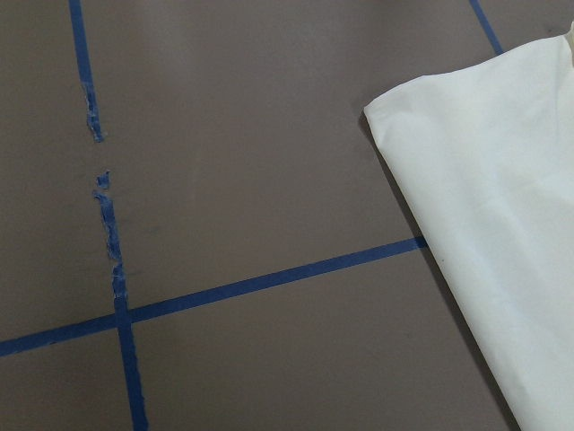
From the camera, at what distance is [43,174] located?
32.5 centimetres

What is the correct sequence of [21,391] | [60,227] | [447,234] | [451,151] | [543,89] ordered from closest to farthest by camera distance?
1. [21,391]
2. [60,227]
3. [447,234]
4. [451,151]
5. [543,89]

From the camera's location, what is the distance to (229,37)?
1.272 feet

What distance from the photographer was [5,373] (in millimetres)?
277

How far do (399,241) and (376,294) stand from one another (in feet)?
0.16

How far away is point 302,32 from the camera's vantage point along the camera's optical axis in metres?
0.40

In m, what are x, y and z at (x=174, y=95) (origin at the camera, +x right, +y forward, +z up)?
(-0.098, 0.361, 0.106)

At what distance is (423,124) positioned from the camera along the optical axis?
37.4 cm

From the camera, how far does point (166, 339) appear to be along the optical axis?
29.7cm

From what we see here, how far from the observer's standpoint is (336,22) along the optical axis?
409mm

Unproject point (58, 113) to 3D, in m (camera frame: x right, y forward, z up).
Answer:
(-0.188, 0.343, 0.086)

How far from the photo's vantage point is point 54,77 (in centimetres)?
35.3

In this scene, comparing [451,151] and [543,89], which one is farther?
[543,89]

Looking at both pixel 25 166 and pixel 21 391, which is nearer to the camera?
pixel 21 391

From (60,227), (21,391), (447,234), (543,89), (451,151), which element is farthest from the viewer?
(543,89)

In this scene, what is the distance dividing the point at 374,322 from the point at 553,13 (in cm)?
40.1

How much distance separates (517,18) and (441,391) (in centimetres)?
39.0

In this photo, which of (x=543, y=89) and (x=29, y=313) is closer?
(x=29, y=313)

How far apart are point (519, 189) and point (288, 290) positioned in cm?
22.3

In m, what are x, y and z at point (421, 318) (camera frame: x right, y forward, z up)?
(0.104, 0.324, -0.078)

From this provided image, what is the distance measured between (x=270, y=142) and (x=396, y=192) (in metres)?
0.12

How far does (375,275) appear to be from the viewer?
1.085ft

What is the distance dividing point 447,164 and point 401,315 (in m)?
0.14
